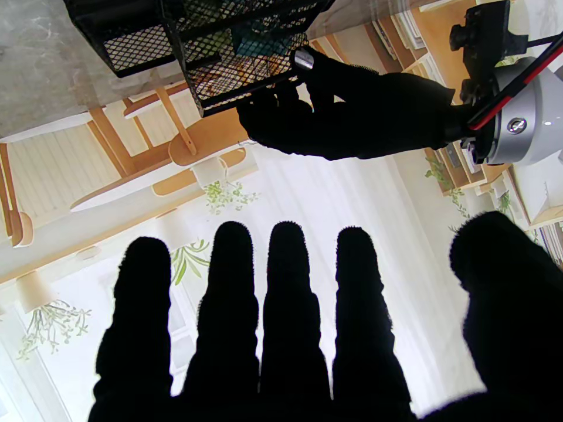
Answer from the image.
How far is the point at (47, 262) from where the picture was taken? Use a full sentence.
Seen from the camera, the point at (47, 262) lies at a depth of 45.7 centimetres.
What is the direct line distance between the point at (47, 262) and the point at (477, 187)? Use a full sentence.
The distance of the point at (47, 262) from the point at (477, 187) is about 71.4 centimetres.
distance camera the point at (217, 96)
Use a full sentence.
Measured from the camera, the point at (217, 96) is 25.8 centimetres away.
